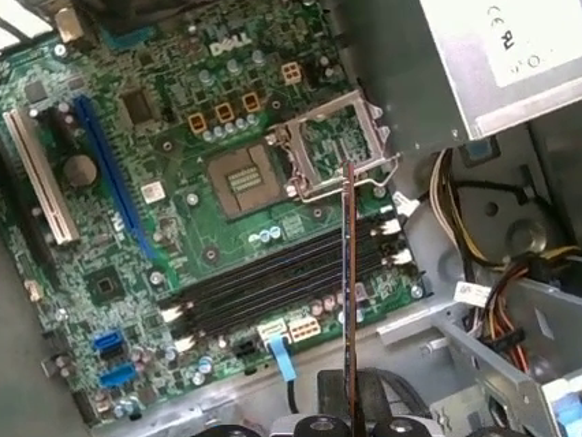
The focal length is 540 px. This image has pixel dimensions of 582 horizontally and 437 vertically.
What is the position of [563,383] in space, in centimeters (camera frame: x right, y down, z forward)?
(11.3, 6.8, 21.6)

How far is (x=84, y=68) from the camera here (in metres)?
0.350

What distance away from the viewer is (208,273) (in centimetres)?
35.6

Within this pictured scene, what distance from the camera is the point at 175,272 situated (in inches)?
13.99

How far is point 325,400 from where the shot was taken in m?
0.143

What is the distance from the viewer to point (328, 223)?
1.175ft

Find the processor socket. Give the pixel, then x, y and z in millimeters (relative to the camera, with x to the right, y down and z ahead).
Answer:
[249,178], at (-27, -26, 354)

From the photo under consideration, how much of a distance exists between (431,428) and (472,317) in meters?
0.257

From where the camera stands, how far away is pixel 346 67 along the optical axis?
1.190ft

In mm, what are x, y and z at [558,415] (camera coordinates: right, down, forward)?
(112, 83, 216)

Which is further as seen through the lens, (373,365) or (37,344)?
(373,365)

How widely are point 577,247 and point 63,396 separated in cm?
34.4

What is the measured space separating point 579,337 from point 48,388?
0.311 m

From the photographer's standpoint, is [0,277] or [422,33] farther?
[0,277]

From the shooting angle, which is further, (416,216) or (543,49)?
(416,216)

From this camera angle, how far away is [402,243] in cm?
34.2

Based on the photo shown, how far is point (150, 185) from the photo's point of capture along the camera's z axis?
35.3 centimetres

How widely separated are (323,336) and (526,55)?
0.219m

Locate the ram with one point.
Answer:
(350, 294)
